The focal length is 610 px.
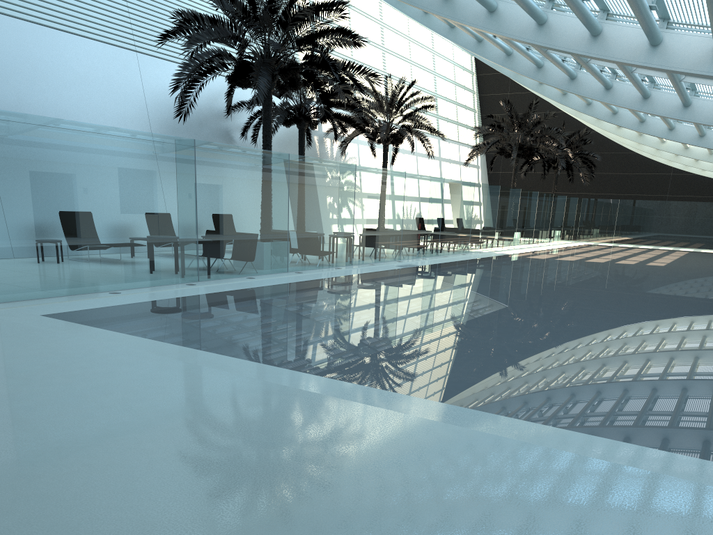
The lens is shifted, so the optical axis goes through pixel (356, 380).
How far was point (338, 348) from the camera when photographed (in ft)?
23.5

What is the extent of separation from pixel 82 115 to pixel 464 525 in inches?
684

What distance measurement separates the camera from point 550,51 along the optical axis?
13237mm

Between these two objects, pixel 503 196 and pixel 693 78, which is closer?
pixel 693 78

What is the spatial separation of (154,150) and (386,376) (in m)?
7.13

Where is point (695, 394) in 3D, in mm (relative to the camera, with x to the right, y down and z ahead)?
(3315, 138, 5928)

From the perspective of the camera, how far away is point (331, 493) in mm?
3465

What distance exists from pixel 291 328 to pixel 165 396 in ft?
11.0

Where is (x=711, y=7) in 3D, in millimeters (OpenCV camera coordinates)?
(4192, -4408, 7174)

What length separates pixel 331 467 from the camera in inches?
150

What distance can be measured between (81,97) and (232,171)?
7.30 metres

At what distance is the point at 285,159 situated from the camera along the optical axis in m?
13.6

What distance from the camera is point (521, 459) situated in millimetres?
4065

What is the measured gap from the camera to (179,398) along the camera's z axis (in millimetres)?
4986

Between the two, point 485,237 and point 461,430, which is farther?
point 485,237

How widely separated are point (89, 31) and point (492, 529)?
61.8 ft

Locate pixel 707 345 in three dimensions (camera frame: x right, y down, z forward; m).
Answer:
(4.79, -0.47, 8.28)

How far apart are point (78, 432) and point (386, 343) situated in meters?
4.18

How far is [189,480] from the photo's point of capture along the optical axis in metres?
3.55

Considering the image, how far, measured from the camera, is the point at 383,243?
58.8ft

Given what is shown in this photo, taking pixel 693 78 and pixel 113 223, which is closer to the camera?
pixel 113 223

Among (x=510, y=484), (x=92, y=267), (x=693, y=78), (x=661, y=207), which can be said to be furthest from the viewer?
(x=661, y=207)

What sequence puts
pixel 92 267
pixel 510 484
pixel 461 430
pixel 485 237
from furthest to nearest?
pixel 485 237
pixel 92 267
pixel 461 430
pixel 510 484
